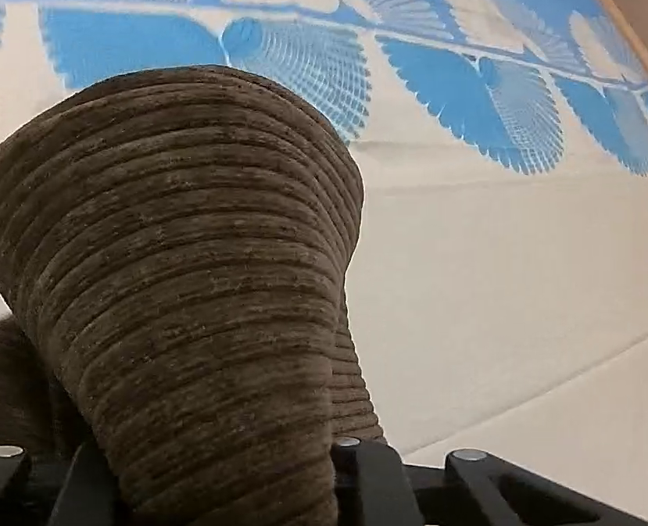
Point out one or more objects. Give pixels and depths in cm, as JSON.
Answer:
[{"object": "brown corduroy pants", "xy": [177, 251], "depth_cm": 8.8}]

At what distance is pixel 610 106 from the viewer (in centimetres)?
76.0

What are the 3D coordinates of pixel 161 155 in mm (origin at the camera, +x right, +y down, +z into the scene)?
(-26, -18, 91)

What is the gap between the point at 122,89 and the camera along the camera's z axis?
9.2 centimetres

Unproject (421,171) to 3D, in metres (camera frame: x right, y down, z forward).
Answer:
(0.080, -0.073, 0.462)

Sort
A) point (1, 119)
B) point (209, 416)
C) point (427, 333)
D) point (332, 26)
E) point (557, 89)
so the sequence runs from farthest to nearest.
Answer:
point (557, 89), point (332, 26), point (427, 333), point (1, 119), point (209, 416)

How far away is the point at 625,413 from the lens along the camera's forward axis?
47.2cm

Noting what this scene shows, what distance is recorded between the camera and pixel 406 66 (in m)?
0.524

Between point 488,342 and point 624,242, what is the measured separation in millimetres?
303

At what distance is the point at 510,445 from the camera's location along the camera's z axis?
0.383m

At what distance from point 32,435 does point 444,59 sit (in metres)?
0.514

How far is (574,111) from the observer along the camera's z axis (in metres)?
0.680

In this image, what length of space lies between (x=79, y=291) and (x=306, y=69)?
1.305 ft

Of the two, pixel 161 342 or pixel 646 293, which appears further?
pixel 646 293

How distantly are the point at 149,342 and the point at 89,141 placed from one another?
3.5 centimetres

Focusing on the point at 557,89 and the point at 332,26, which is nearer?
the point at 332,26

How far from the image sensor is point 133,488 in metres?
0.082

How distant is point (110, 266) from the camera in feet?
0.285
